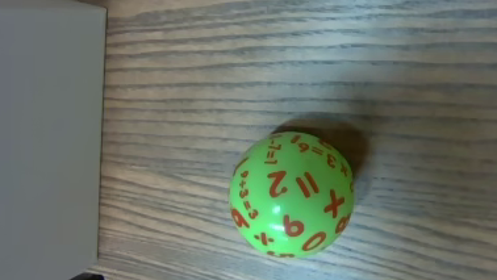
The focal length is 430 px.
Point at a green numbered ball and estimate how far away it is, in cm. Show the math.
Pixel: (292, 201)
Opposite edges: (292, 132), (292, 256)
Apparent size = 256 − 132 = 124 px
Actual size ≈ 6.1 cm
Depth = focal length × actual size ÷ apparent size = 430 × 6.1 ÷ 124 = 21.2 cm
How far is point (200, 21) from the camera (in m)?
0.24
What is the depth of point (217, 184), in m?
0.28
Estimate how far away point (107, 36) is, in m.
0.26
